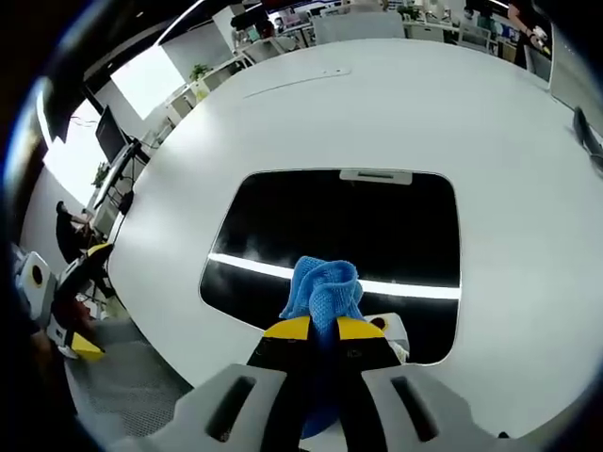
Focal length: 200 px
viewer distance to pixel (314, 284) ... 11.3 cm.
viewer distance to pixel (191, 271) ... 19.9 cm.
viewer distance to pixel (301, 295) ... 11.3 cm.
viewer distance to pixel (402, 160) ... 18.0 cm.
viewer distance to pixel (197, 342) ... 15.4 cm.
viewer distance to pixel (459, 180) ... 14.9 cm.
